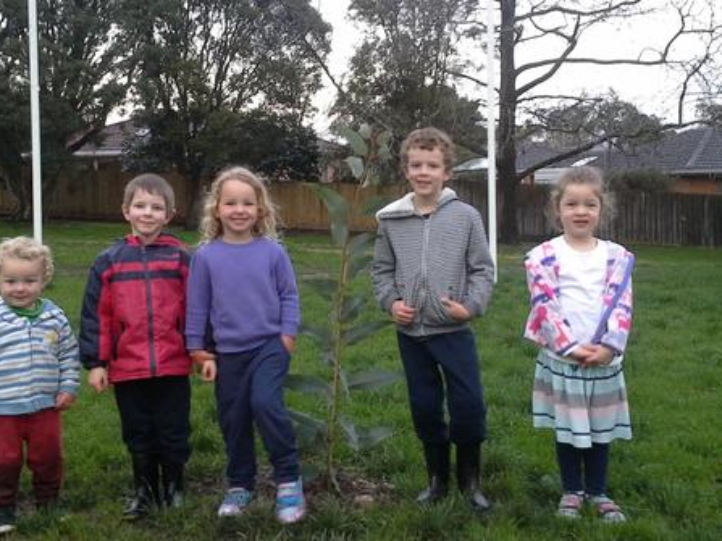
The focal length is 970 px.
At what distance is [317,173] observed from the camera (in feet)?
103

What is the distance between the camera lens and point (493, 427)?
574 centimetres

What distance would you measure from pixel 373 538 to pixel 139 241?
1629 mm

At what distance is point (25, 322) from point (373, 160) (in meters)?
1.65

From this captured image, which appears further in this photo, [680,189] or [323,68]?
[680,189]

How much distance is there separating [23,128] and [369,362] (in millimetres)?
19792

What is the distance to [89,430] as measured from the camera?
5640 millimetres

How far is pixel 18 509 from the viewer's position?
4367 mm

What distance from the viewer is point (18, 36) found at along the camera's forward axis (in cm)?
2576

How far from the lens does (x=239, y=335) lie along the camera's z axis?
4044 mm

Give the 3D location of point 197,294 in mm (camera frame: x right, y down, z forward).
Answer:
(-688, 102, 4071)

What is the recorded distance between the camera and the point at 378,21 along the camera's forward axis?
76.3 ft

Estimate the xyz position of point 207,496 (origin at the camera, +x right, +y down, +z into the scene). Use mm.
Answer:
(-708, 1043, 4456)

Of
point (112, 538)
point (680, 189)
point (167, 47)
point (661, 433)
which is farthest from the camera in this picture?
point (680, 189)

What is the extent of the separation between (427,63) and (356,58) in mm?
2796

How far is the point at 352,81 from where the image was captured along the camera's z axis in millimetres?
25597

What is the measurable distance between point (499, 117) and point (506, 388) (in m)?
17.2

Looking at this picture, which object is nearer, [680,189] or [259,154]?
[259,154]

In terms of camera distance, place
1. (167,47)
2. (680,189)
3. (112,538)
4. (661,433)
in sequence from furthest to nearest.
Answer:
(680,189) > (167,47) > (661,433) > (112,538)

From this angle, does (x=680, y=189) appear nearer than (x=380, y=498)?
No

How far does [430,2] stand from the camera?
2173cm

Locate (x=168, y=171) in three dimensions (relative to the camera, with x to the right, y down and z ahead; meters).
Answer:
(-5.96, -3.05, 29.92)

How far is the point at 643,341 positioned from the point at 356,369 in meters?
2.92
